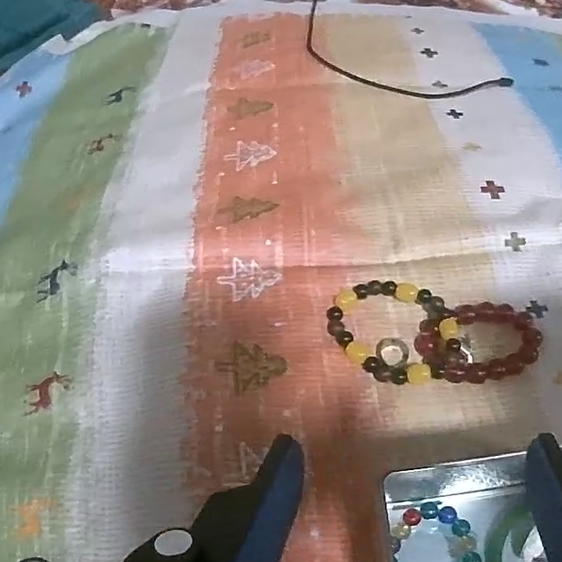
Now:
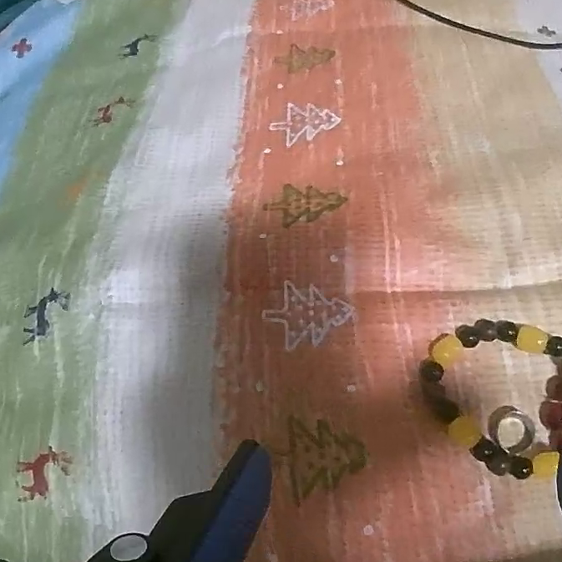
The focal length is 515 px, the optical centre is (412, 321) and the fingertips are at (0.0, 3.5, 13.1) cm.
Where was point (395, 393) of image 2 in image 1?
[308, 328]
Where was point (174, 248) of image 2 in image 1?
[154, 236]
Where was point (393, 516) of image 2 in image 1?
[305, 405]
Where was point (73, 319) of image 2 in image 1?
[78, 283]
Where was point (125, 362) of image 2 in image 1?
[117, 311]
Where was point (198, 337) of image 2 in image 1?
[171, 294]
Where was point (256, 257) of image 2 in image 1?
[214, 242]
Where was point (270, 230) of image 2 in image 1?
[223, 225]
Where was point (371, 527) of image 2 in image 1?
[289, 411]
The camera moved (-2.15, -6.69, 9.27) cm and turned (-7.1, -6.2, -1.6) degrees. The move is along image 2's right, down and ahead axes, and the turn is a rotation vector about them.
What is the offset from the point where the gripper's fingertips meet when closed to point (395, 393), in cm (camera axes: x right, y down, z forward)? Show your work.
Match in image 1: (308, 328)
Lens distortion: small
Without the rotation = (308, 328) rotated by (7.1, 6.2, 1.6) degrees = (365, 262)
Shift in y = 262 - 393 = -131 px
Pixels from centre = 262 - 321 = -59 px
Depth = (focal length × move down - pixels from centre × move ahead) / shift = (515 × (-6.69) - (-59) × 9.27) / (-131) = (-3445.35 - (-546.93)) / (-131) = -2898.42 / (-131) = 22.1 cm
Right of the camera = (x - centre x) × depth / focal length = (395 - 412) × 22.1 / 515 = -0.7 cm
Down from the camera = (y - centre y) × depth / focal length = (393 - 321) × 22.1 / 515 = 3.1 cm
From the fingertips = (right, down, depth) - fingertips = (-0.7, 3.1, 22.1) - (0.0, 3.5, 13.1) = (-0.7, -0.4, 9.0) cm
Between the fingers? no
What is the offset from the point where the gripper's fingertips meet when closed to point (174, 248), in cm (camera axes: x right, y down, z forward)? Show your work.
Match in image 1: (154, 236)
Lens distortion: too large to triangulate
Estimated depth ≈ 23.8 cm
Right of the camera ≈ -12.0 cm
Down from the camera ≈ -3.7 cm
From the fingertips = (right, down, depth) - fingertips = (-12.0, -3.7, 23.8) - (0.0, 3.5, 13.1) = (-12.0, -7.2, 10.7) cm
Between the fingers? no
